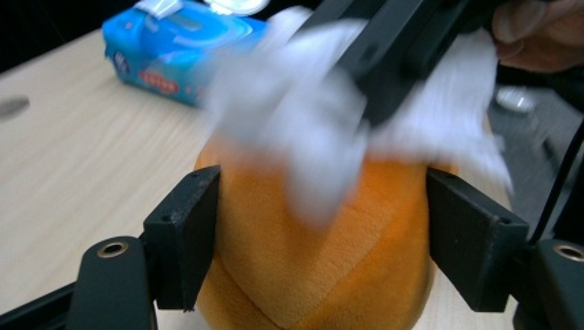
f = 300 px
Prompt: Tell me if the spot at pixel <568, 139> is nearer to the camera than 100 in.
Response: Yes

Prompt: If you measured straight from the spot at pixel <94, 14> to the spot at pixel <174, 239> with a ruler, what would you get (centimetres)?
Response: ~138.0 cm

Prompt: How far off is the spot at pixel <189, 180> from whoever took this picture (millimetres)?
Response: I'd estimate 86 mm.

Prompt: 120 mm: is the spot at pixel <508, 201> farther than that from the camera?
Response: Yes

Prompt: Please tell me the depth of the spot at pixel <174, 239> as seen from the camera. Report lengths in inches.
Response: 2.6 in or so.

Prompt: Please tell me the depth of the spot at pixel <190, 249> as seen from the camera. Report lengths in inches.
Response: Roughly 2.8 in.

